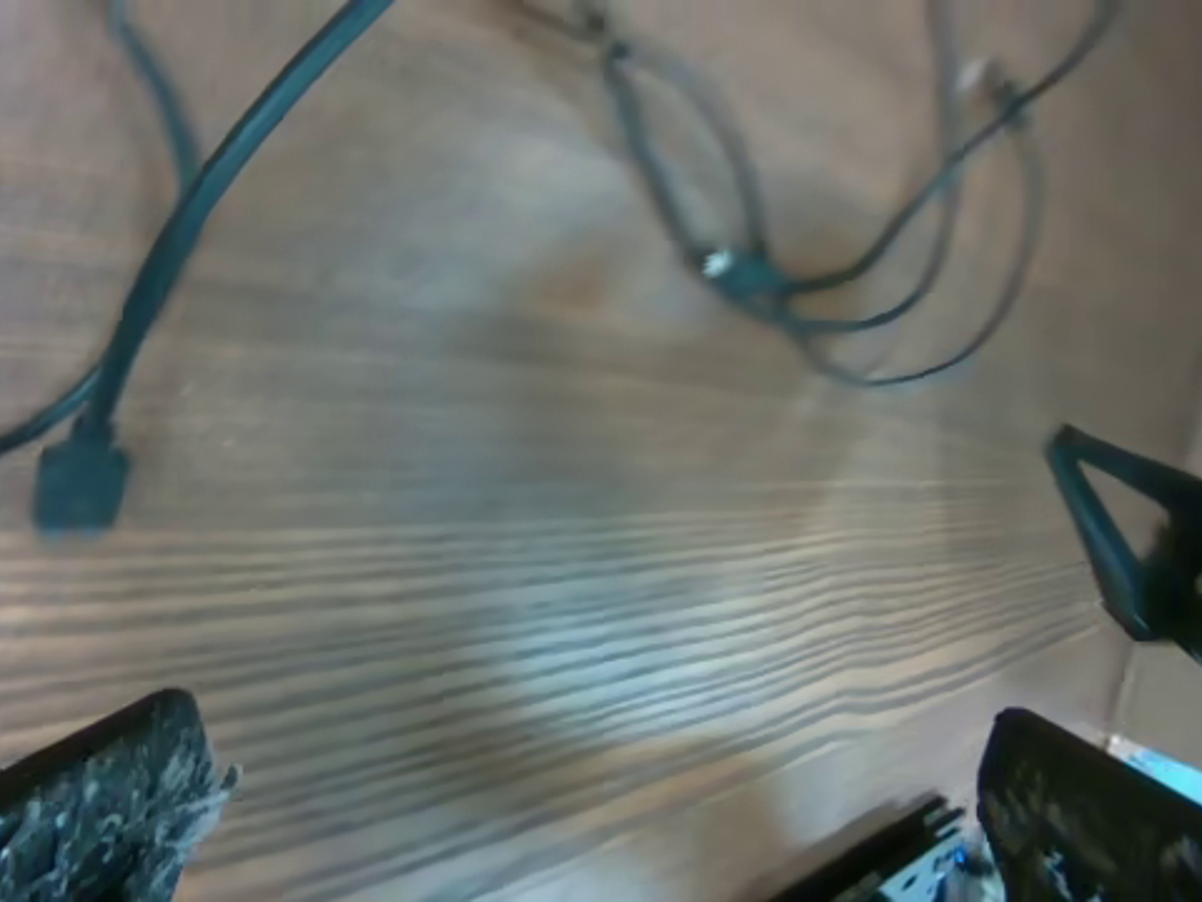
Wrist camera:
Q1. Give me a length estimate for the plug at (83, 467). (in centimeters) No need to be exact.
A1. 2 centimeters.

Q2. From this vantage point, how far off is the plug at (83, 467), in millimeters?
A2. 172 millimeters.

